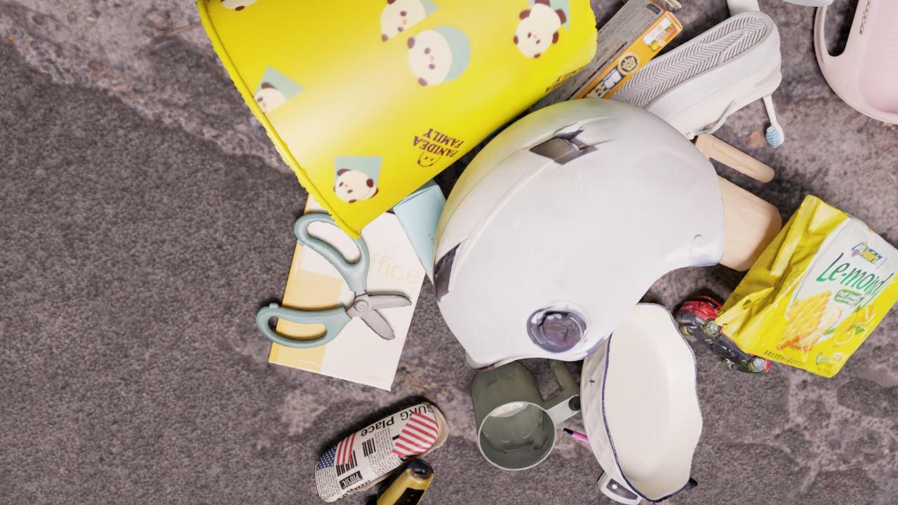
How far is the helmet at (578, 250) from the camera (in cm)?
53.0
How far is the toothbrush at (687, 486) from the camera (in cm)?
77.4
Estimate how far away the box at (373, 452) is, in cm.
73.6
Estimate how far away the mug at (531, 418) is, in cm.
71.6
